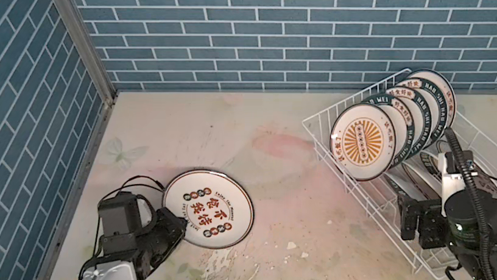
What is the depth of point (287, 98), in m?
1.243
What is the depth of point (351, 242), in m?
0.955
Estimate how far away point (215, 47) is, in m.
1.162
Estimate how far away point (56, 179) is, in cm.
102.6
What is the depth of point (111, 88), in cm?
124.9
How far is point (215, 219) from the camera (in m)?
0.958
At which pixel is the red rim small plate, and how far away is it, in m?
(449, 93), 1.029 m
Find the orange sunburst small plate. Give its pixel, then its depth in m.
(363, 139), 1.036 m
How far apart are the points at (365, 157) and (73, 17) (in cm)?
75.7
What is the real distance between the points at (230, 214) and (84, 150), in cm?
46.6
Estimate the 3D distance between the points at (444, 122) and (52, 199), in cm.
90.6
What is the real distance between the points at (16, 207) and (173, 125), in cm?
40.5
